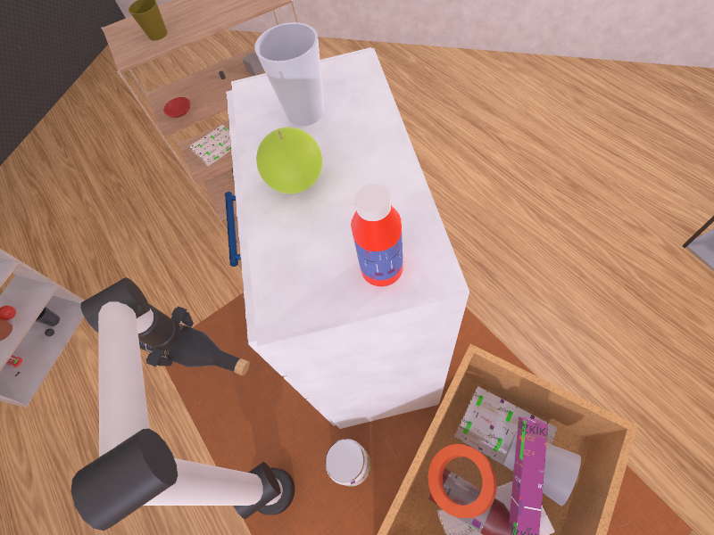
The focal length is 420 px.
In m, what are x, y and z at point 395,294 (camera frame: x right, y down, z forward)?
(0.041, 0.029, 0.443)

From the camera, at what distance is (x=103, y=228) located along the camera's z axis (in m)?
2.452

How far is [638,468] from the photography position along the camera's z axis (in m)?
1.573

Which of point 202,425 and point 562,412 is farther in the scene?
point 202,425

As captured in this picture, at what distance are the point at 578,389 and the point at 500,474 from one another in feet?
3.570

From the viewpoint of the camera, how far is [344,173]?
532 millimetres

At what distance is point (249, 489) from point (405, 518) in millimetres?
335

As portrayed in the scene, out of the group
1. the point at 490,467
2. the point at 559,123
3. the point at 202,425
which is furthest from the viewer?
the point at 559,123

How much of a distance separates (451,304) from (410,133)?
2266mm

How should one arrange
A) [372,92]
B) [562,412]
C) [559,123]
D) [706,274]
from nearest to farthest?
[372,92]
[562,412]
[706,274]
[559,123]

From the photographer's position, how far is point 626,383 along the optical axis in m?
1.720

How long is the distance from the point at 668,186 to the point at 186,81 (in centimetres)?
234.2

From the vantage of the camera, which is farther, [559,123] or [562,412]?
[559,123]

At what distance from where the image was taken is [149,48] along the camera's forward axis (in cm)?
136.1

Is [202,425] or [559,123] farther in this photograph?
[559,123]

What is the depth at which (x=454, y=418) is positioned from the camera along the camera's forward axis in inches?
35.62

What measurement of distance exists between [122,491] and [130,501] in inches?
0.54

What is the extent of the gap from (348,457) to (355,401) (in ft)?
0.468

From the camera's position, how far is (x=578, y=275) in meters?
1.971

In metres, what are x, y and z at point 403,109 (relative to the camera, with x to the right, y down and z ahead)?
(0.294, -0.993, 2.643)

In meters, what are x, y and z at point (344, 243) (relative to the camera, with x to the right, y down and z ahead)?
(-0.015, -0.027, 0.481)

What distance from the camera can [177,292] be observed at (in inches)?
85.97

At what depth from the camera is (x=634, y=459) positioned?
158.9 cm
